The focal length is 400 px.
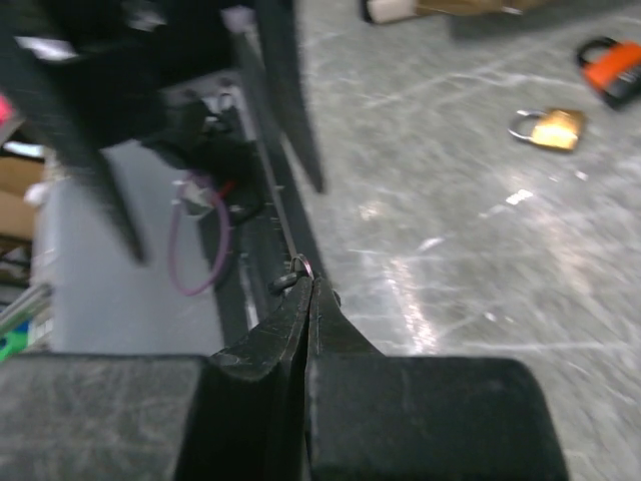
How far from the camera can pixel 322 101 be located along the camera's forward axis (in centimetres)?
51.7

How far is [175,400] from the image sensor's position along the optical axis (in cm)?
3.2

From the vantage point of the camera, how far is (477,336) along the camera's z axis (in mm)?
338

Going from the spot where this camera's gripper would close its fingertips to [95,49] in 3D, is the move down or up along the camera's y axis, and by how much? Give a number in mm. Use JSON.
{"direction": "up", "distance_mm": 100}

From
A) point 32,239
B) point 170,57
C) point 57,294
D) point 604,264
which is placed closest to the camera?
point 170,57

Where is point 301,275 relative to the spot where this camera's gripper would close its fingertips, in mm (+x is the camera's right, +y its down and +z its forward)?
(-5, -4, 4)

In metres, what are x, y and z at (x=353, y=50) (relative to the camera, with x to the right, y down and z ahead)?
(0.033, -0.246, 0.514)

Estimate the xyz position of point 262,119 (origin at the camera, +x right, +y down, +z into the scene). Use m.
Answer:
(-0.094, -0.171, 0.568)

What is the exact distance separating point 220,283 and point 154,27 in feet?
1.209

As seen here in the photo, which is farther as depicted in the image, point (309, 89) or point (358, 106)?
point (309, 89)

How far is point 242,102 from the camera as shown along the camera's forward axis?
0.603 m

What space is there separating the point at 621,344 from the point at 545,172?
0.151 metres

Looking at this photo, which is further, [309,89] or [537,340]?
[309,89]

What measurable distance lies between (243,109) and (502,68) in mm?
365

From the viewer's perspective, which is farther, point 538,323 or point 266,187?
point 266,187

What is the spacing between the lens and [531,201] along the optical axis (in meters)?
0.347

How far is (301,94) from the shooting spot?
0.568ft

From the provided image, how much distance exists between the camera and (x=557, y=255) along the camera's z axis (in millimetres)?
324

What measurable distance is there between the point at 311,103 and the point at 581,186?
0.335 meters

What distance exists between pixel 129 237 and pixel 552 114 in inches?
14.02

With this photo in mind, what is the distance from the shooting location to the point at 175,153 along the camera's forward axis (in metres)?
0.468

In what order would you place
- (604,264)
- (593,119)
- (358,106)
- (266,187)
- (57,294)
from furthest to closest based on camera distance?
(57,294)
(266,187)
(358,106)
(593,119)
(604,264)

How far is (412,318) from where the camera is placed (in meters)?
0.372

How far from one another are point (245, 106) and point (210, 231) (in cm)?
20.2

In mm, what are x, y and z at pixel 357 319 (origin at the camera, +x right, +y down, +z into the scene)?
(30, 82, 401)

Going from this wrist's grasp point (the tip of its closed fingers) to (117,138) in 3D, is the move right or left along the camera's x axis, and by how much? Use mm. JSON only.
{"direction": "left", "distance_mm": 101}

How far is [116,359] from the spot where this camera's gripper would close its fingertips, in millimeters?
116
